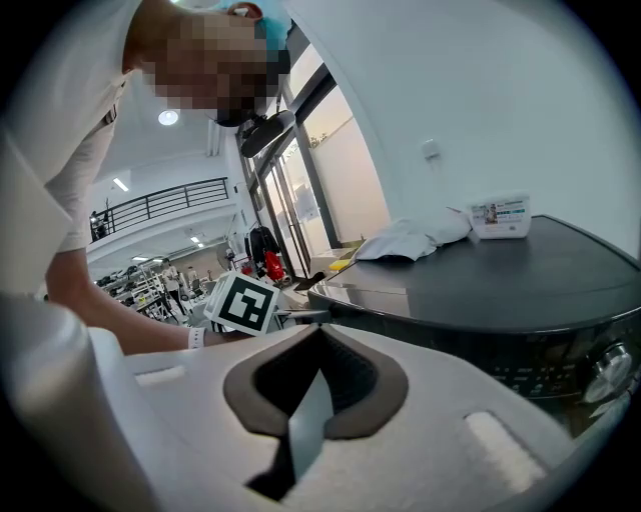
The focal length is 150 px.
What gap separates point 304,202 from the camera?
6.975 ft

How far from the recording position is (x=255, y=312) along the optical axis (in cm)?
16.6

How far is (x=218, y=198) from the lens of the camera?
159.33 inches

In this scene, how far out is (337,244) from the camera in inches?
74.64

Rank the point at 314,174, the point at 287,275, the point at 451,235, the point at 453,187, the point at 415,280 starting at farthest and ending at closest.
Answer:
the point at 287,275
the point at 314,174
the point at 453,187
the point at 451,235
the point at 415,280

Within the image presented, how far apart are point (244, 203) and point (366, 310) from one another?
4165 millimetres

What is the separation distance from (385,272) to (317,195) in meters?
1.731

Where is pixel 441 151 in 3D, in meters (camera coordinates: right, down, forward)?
(0.658, -0.548, 0.585)

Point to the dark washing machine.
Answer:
[501,273]

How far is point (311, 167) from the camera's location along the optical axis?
175.1 cm

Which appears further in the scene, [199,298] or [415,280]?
[199,298]

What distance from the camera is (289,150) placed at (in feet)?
6.494

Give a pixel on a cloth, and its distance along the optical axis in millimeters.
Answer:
(406, 243), 307 millimeters

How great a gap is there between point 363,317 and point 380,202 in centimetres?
133.4

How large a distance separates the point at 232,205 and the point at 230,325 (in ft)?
16.811

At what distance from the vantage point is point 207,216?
3827 millimetres

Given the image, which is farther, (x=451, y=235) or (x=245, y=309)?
(x=451, y=235)

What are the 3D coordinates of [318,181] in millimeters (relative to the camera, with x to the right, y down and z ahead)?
(2, -895, 1780)

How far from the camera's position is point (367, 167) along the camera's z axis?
1265 mm
